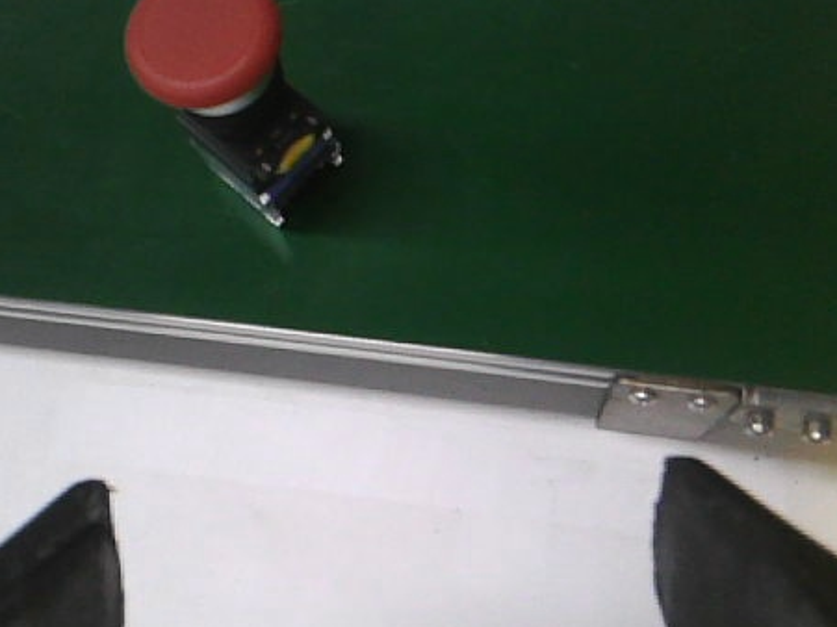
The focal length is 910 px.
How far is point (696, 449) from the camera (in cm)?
31.1
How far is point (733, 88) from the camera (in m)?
0.274
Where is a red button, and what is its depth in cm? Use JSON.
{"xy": [203, 32], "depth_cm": 21.3}
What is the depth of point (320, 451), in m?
0.328
